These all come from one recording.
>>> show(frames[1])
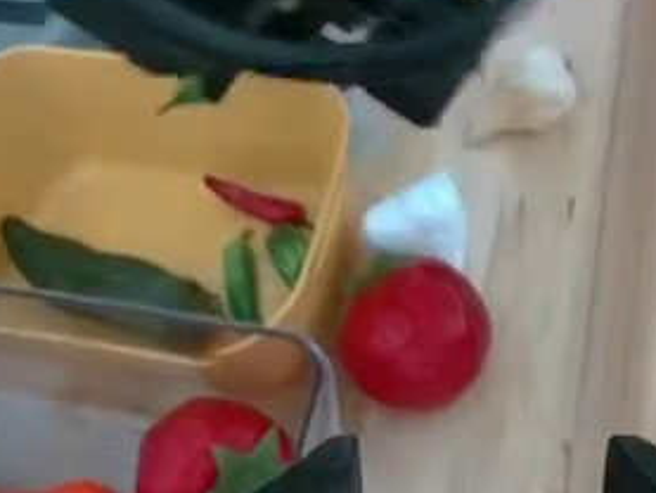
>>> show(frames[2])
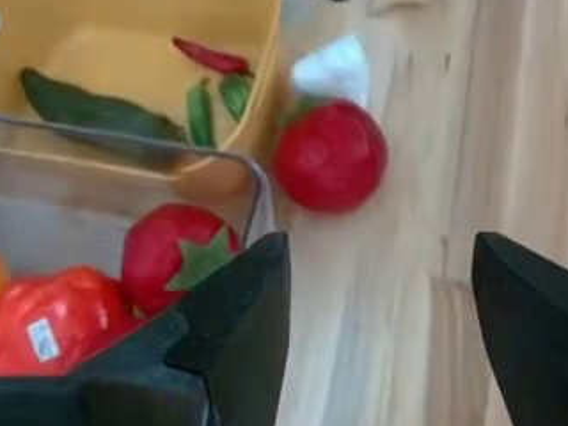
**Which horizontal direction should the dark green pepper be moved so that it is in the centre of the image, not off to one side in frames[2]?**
right

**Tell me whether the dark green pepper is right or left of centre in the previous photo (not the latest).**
left

